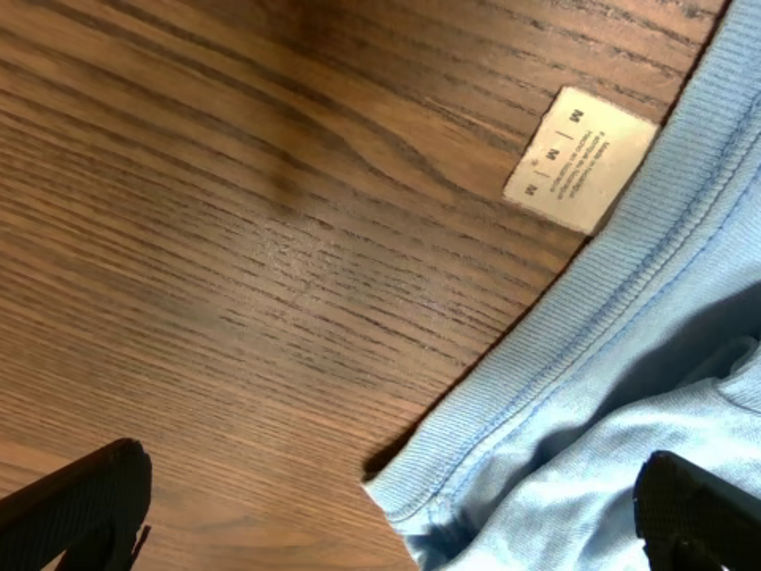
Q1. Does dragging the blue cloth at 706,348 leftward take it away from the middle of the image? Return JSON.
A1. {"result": "no"}

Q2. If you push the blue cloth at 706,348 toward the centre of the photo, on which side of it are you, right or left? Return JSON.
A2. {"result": "right"}

